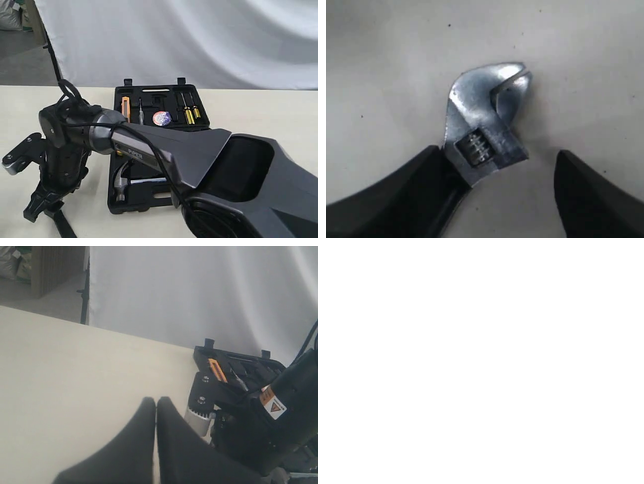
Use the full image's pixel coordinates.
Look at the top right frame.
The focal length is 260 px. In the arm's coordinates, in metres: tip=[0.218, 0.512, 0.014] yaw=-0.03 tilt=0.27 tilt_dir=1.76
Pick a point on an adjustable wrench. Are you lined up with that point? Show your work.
Adjustable wrench: pixel (483, 123)
Going straight down, the gripper lands at: (495, 174)
Gap right in the picture ≈ -0.006 m
Gap up in the picture ≈ 0.025 m
Picture right, in the arm's axes = (cos(yaw), sin(yaw)) = (cos(-0.03), sin(-0.03)) = (1.000, -0.030)
Picture up, in the arm's axes = (-sin(yaw), cos(yaw)) = (0.030, 1.000)
Move = gap right * picture right + gap up * picture up = -0.006 * (1.000, -0.030) + 0.025 * (0.030, 1.000) = (-0.005, 0.025) m
New position = tip + move = (0.218, 0.512) + (-0.005, 0.025) = (0.213, 0.537) m
Distance to move = sqrt((-0.005)^2 + 0.025^2) = 0.025 m
Lined up (within 0.02 m)? 0.025 >= 0.02, so no
